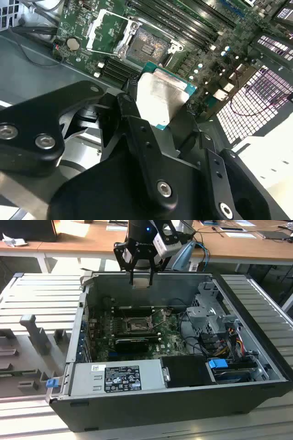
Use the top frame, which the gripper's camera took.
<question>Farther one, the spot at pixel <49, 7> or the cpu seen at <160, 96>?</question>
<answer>The spot at pixel <49, 7></answer>
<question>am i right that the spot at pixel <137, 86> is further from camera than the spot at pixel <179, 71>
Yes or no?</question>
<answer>No</answer>
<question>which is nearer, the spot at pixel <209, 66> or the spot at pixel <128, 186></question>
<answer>The spot at pixel <128, 186></answer>
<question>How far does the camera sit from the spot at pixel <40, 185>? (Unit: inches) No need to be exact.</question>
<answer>2 inches</answer>
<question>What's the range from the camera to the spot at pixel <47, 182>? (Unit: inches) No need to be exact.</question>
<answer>2 inches</answer>
